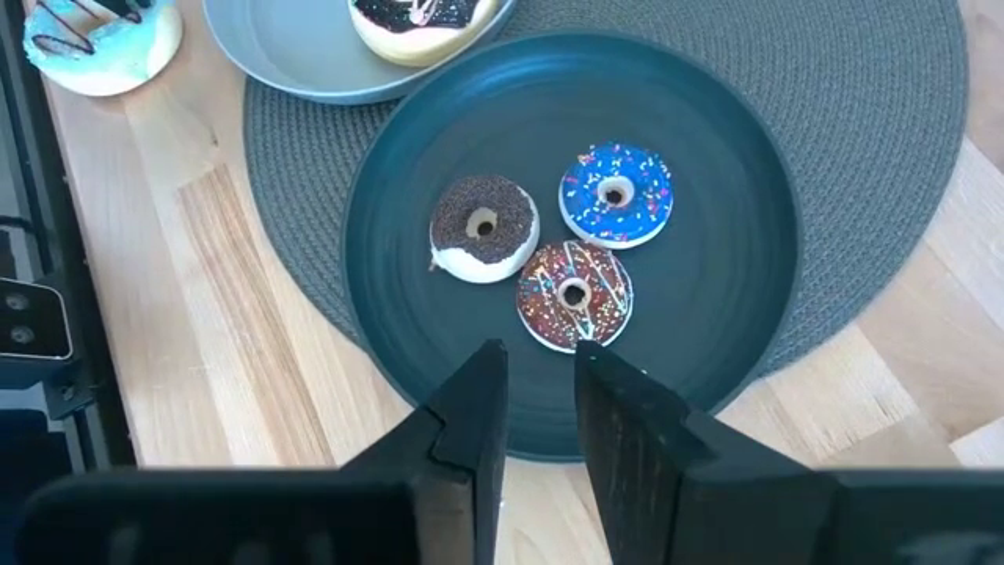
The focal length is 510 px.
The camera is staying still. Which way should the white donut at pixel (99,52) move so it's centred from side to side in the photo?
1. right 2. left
1
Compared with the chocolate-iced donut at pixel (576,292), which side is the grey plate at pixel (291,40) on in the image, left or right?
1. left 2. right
1
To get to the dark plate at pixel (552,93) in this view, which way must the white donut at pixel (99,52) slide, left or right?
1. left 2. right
2
